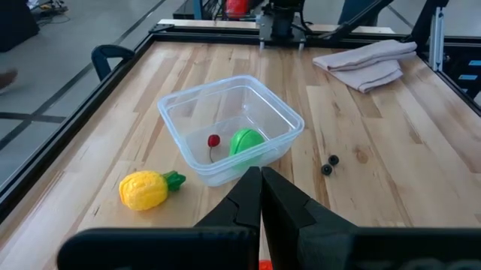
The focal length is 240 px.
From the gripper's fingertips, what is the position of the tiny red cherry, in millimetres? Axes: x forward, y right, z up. (275, -56, 14)
